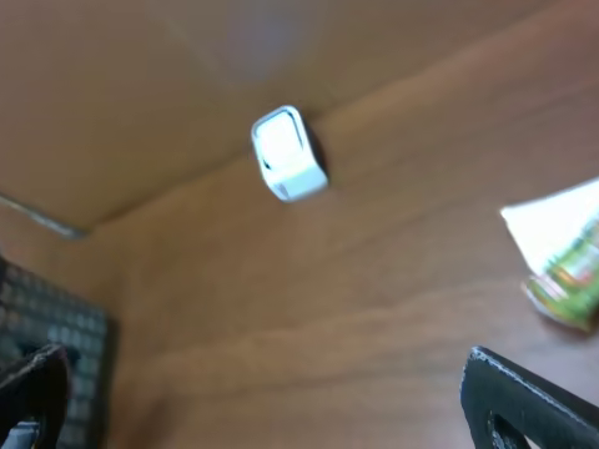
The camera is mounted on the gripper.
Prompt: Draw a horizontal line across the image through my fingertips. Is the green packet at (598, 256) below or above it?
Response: The green packet at (598, 256) appears above the fingertips in the image.

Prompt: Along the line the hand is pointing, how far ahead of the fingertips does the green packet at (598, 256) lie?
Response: Estimated 232 mm.

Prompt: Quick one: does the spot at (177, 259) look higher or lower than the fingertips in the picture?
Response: In the picture, the spot at (177, 259) appears higher than the fingertips.

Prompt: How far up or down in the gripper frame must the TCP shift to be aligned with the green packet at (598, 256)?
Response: Move the gripper 98 mm down.

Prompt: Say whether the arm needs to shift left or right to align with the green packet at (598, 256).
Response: Right!

